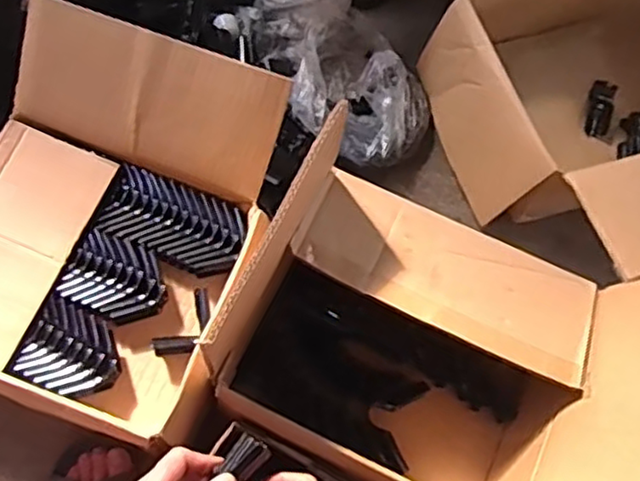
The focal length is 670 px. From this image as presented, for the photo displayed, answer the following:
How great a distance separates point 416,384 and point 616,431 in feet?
0.725

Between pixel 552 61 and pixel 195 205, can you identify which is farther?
pixel 552 61

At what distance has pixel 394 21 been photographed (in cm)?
103.2

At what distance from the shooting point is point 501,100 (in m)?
0.836

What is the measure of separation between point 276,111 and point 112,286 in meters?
0.256

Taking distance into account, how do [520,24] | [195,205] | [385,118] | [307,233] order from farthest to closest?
[520,24] → [385,118] → [195,205] → [307,233]

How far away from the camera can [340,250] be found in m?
0.681

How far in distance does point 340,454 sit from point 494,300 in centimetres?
21.9

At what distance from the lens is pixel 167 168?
0.741 m

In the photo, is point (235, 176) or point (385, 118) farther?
point (385, 118)

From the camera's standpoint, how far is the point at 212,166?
2.386ft

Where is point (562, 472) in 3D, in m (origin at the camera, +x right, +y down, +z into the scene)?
(0.214, 0.208, 0.616)

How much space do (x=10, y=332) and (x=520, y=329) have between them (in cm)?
51.3

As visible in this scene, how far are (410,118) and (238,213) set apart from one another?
29.7 cm

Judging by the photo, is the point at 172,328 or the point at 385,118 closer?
the point at 172,328

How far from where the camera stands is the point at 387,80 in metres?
0.932

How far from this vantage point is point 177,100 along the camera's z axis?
0.707m

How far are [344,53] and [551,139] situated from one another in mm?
305

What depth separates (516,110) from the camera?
2.693 feet

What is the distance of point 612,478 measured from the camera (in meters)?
0.567

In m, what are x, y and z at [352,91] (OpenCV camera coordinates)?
(0.042, -0.208, 0.950)

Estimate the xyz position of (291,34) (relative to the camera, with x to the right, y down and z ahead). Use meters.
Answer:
(-0.043, -0.285, 0.935)

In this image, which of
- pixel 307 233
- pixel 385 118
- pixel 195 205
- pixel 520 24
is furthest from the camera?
pixel 520 24
